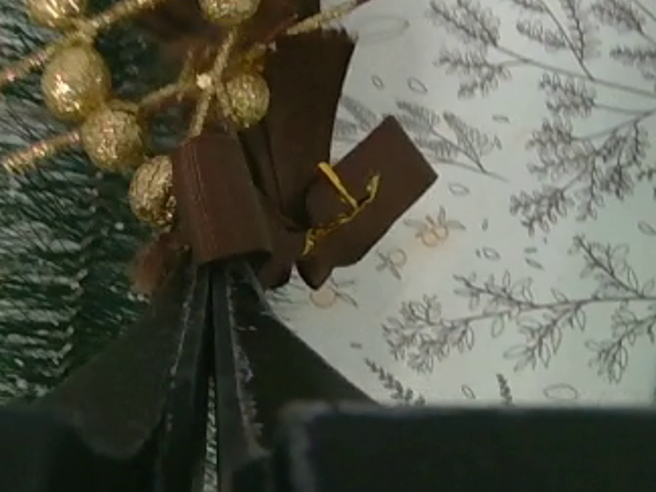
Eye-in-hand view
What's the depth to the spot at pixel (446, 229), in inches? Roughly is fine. 11 in
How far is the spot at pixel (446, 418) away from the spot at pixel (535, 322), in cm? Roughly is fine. 25 cm
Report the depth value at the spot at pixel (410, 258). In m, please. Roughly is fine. 0.27 m
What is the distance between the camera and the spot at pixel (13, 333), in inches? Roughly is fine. 11 in
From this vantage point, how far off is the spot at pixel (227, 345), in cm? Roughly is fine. 10 cm
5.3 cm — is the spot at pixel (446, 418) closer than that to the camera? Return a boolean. True
